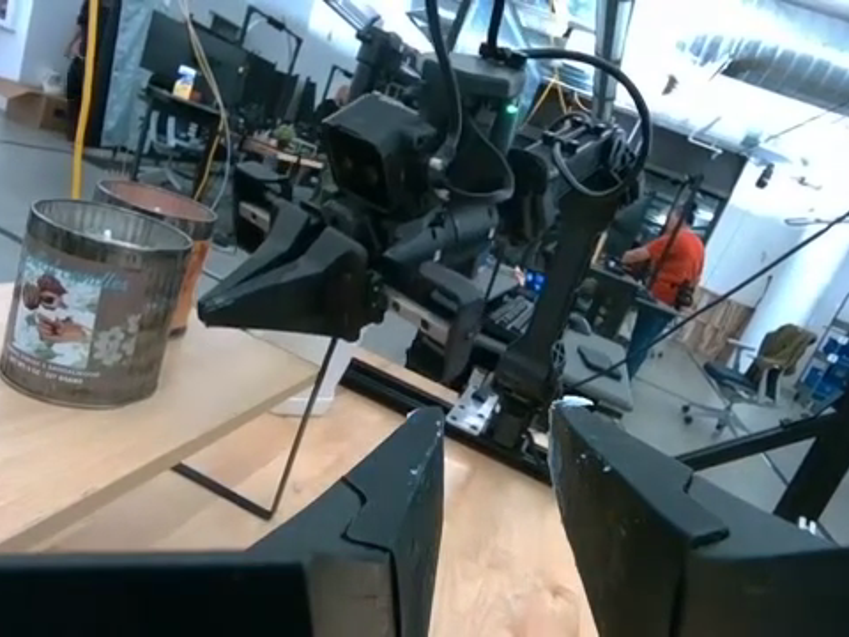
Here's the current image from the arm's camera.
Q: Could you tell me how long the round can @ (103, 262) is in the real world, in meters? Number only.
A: 0.108
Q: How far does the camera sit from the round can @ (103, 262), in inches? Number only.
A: 11.1
